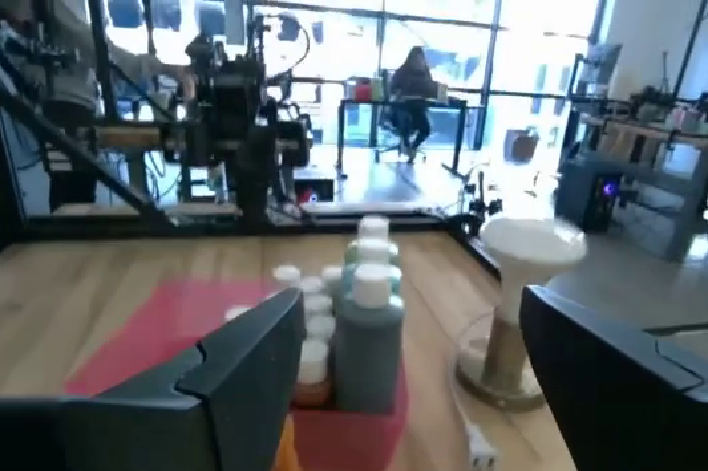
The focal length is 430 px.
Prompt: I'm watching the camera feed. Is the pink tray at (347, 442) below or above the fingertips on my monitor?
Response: Below

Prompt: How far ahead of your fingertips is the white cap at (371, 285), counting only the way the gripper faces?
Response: 16.5 cm

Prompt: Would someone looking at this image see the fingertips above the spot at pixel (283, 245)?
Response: No

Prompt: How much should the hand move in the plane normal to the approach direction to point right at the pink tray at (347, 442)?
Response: 3.6 cm to the left, then 19.7 cm down

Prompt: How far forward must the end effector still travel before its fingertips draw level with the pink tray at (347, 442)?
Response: 14.6 cm

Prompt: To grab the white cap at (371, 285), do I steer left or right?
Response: Left

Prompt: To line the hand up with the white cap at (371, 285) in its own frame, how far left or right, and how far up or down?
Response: 1.8 cm to the left, then 7.7 cm down

